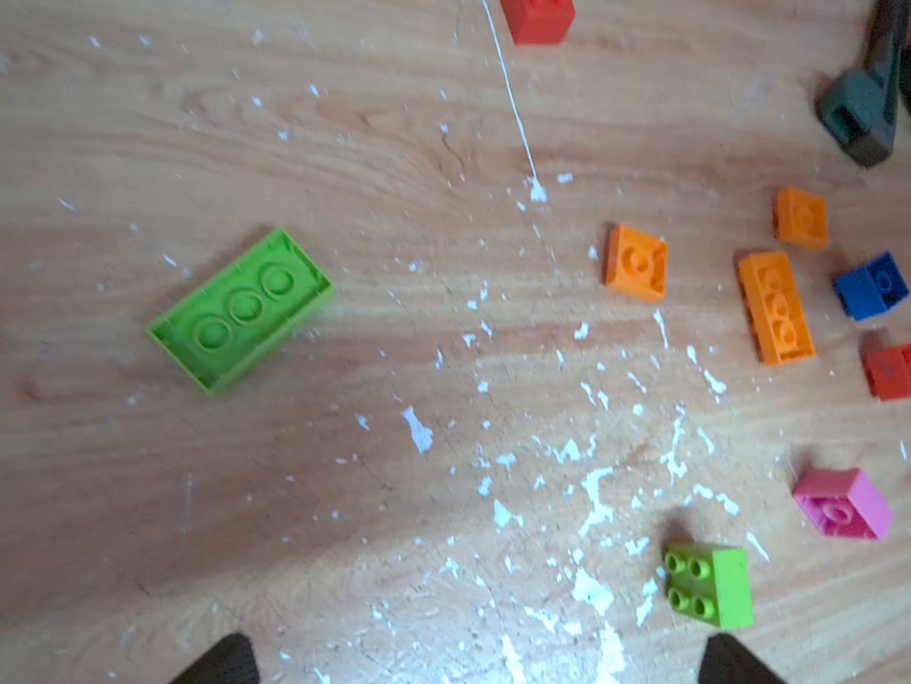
### Quick one: down or up in the image to get the gripper clear of the small green brick at (x=241, y=313)? Answer in JSON.
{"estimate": "down"}

### Quick check: is the end effector to the right of the small green brick at (x=241, y=313)? Answer in JSON.
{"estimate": true}

### Compared with the small green brick at (x=241, y=313), is the blue brick at (x=870, y=287) closer to the camera or farther from it? Answer in JSON.
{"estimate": "farther"}

### In which horizontal direction in the image should the gripper be moved to line up with the blue brick at (x=870, y=287)? Answer in JSON.
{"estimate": "right"}

